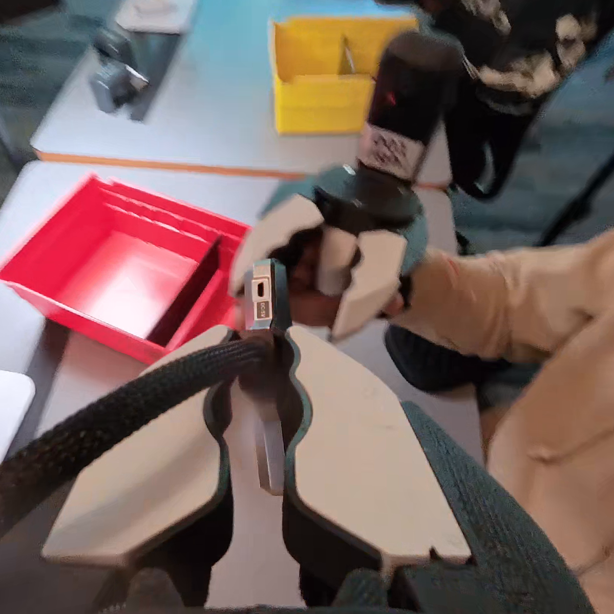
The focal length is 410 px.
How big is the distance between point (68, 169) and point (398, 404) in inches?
33.05

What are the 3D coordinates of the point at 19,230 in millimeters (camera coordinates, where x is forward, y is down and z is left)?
(655, -120, 477)

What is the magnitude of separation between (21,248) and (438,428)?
23.20 inches

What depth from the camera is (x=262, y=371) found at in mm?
134

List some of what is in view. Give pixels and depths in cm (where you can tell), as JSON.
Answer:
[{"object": "red bin", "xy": [113, 283], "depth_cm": 60.8}, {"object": "HDMI switch", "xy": [262, 294], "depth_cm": 16.9}, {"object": "yellow bin", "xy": [321, 82], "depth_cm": 74.9}, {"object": "beige sleeve", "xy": [540, 294], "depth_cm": 50.0}, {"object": "thick braided black cable", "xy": [66, 432]}]

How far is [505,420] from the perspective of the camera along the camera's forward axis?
0.513m

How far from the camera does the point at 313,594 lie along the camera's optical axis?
1.322ft

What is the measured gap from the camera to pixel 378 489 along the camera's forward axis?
7.2 centimetres

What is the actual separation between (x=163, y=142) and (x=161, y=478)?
2.730 ft

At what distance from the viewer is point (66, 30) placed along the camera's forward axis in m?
2.420

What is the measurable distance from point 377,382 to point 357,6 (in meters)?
1.277

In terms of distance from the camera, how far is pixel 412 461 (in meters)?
0.079

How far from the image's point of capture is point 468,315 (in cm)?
49.6

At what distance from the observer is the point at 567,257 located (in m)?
0.493

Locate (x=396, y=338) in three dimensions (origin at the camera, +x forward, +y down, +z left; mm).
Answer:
(587, 51, -119)
